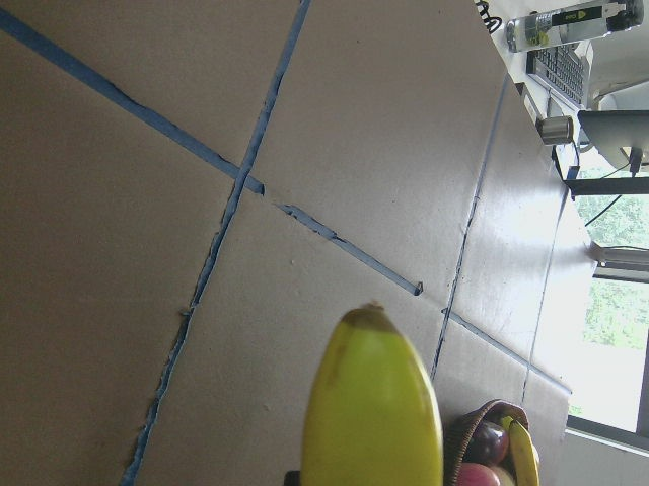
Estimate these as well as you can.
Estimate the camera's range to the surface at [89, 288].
28.5 centimetres
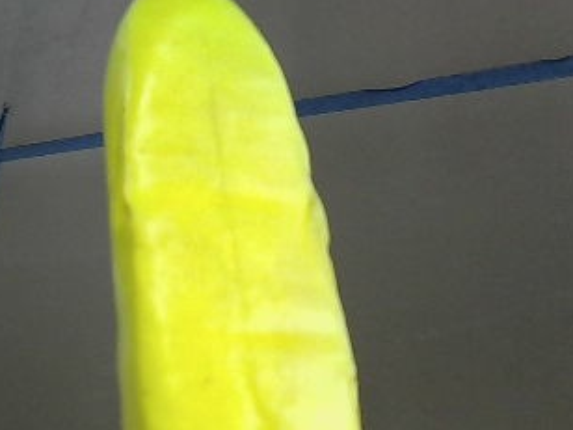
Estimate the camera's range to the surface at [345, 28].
47.4 centimetres
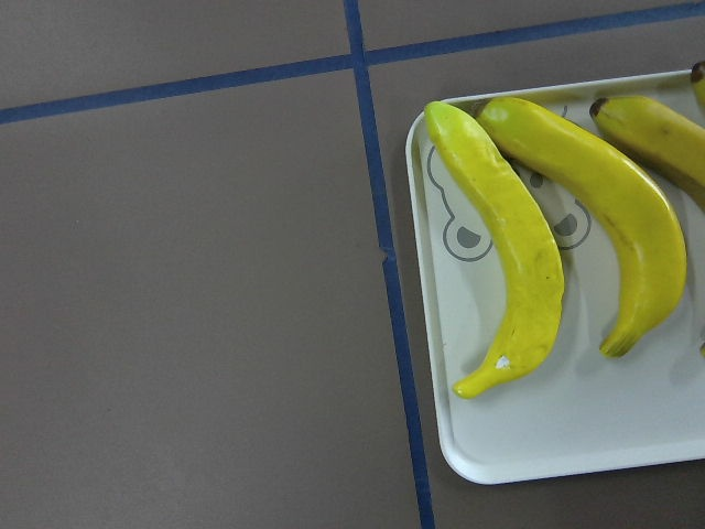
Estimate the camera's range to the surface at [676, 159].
32.3 centimetres
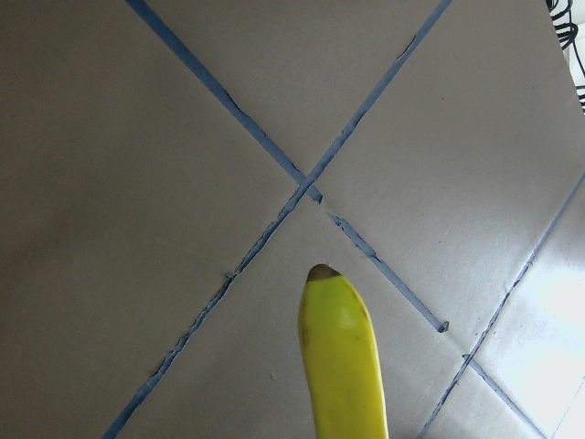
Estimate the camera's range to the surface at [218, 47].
33.1 centimetres
